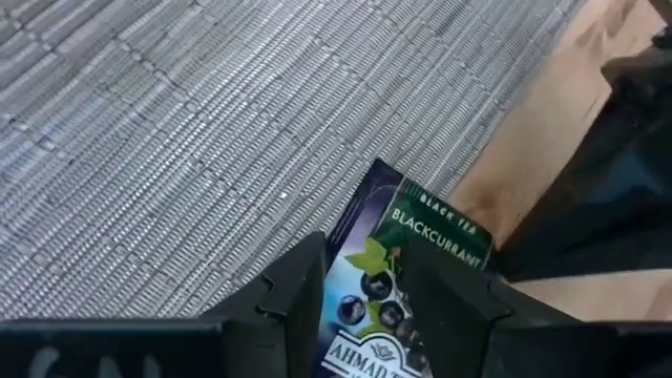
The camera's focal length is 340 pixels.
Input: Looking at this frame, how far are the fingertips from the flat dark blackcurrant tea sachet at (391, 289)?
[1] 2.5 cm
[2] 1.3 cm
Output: 2
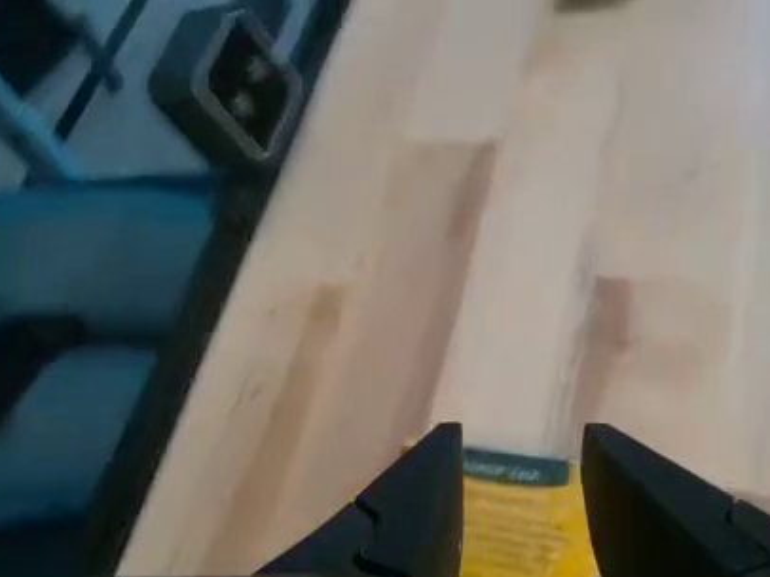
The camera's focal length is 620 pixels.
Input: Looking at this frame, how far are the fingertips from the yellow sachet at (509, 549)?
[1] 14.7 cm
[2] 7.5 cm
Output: 2
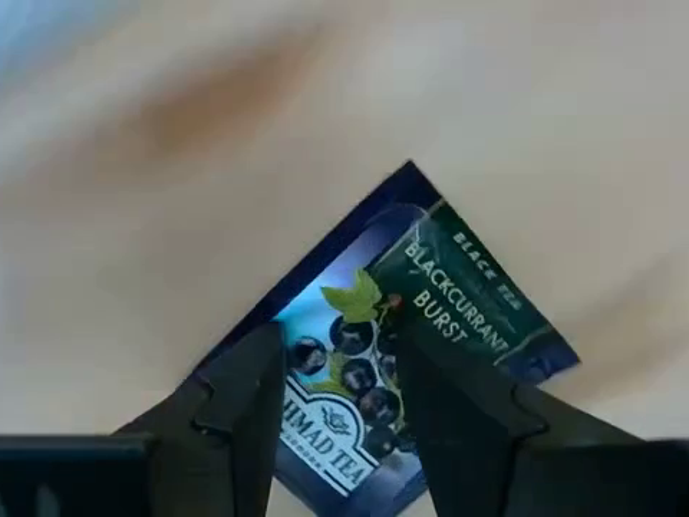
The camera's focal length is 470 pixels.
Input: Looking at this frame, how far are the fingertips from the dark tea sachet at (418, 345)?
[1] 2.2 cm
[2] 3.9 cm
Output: 1
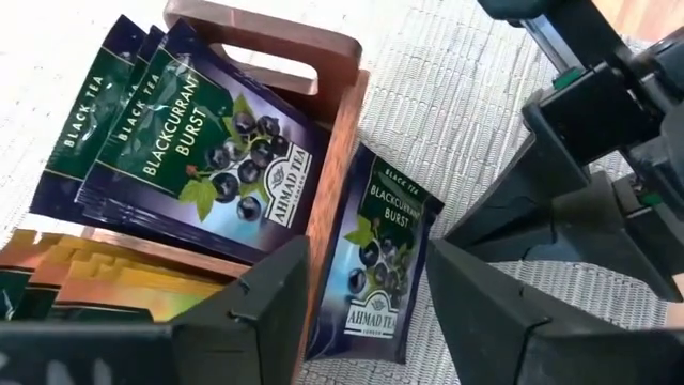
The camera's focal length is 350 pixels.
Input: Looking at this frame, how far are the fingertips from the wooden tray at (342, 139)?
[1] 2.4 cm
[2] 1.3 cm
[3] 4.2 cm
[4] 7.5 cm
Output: 3
